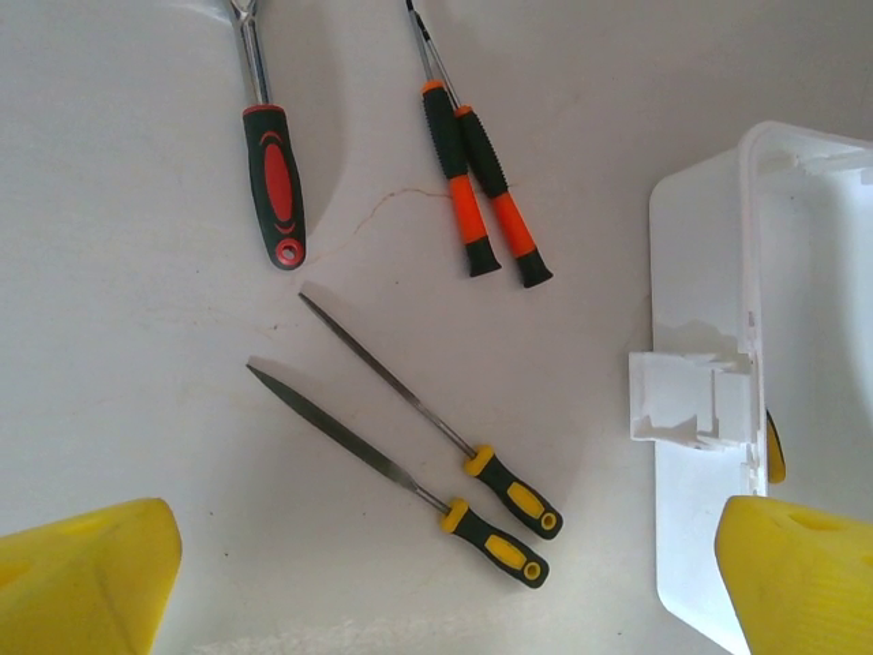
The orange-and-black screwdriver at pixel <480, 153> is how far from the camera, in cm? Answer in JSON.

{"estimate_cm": 25.9}

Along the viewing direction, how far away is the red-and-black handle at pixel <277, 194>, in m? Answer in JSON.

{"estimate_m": 0.216}

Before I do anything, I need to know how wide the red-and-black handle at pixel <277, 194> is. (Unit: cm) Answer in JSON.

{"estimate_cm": 1.9}

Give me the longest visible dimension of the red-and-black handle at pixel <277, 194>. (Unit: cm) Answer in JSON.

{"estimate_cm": 6.7}

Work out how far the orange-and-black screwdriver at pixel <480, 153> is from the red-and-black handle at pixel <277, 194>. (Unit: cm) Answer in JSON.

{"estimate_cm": 10.0}

